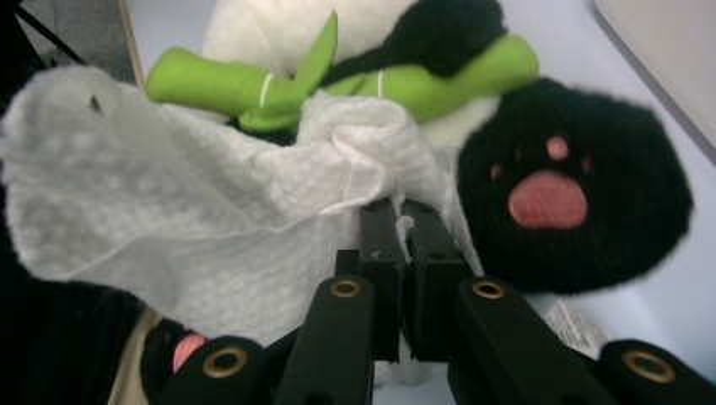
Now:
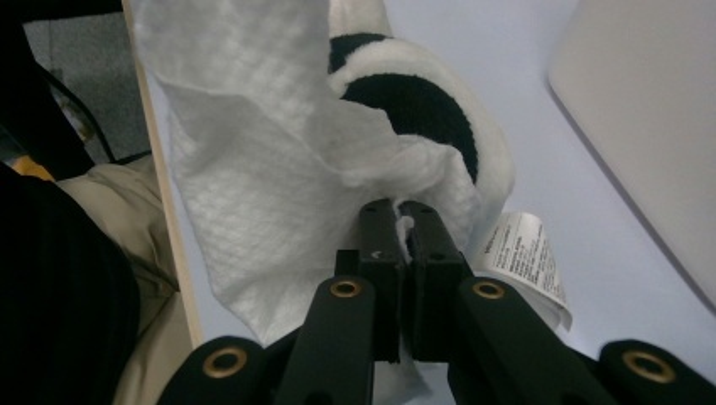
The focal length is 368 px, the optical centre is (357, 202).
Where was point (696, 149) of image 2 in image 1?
out of view
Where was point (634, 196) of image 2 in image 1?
[704, 127]
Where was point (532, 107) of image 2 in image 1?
[573, 32]
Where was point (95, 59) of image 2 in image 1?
[100, 35]
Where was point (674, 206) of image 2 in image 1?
out of view
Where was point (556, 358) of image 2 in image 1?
on the gripper
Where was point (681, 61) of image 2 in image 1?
out of view
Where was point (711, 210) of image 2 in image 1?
out of view
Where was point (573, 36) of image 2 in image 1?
out of view
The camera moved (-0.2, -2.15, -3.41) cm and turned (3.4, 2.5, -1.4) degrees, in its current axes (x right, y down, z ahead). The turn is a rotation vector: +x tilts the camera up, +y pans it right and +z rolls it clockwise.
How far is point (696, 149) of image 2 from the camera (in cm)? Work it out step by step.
Same point in image 1: out of view, so can't triangulate
Estimated depth ≈ 20.3 cm
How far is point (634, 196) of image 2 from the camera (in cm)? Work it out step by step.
Same point in image 1: (704, 127)
Lens distortion: small
Without the rotation = (704, 127) rotated by (-3.4, -2.5, 1.4) degrees = (673, 160)
Parallax in x = 673 − 634 = 39 px
Pixels from centre = 673 − 357 = 316 px
Depth = (focal length × move right − pixels from centre × move ahead) / parallax = (368 × (-0.2) − 316 × (-3.41)) / 39 = (-73.6 − (-1077.56)) / 39 = 1003.96 / 39 = 25.7 cm
